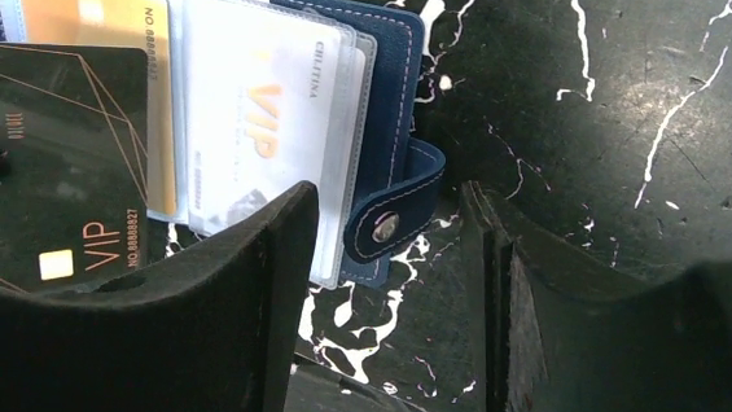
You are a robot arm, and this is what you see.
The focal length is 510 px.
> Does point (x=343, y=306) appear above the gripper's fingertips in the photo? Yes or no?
No.
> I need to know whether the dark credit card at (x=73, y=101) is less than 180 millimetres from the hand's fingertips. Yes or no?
Yes.
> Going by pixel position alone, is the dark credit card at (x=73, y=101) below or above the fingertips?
Above.
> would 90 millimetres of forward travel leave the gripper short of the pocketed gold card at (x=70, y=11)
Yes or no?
No.
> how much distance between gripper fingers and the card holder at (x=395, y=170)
Roughly 19 millimetres.
